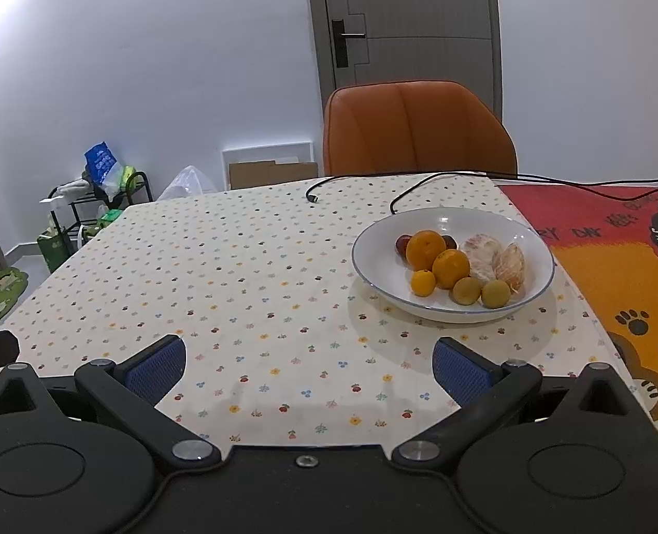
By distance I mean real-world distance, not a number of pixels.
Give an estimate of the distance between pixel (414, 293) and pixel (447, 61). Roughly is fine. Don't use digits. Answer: One thousand six hundred seventeen millimetres.
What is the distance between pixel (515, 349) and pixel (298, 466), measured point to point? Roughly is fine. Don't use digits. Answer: Two hundred ninety-seven millimetres.
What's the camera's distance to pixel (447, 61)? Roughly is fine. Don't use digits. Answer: One thousand five hundred sixty-seven millimetres.
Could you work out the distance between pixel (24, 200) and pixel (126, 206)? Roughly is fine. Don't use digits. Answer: One thousand five millimetres.
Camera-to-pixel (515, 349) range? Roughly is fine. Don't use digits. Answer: Two hundred ninety-nine millimetres.
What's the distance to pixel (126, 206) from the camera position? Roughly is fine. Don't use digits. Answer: One thousand eight hundred eighty-three millimetres.
